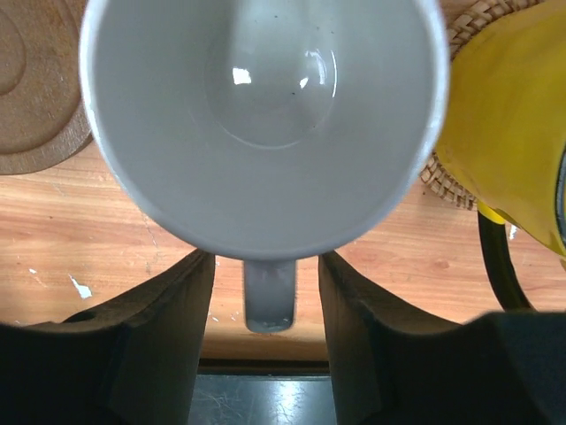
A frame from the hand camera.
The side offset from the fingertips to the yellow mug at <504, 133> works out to 7.5 cm right.
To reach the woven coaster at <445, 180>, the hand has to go right.
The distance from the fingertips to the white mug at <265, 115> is 6.1 cm.
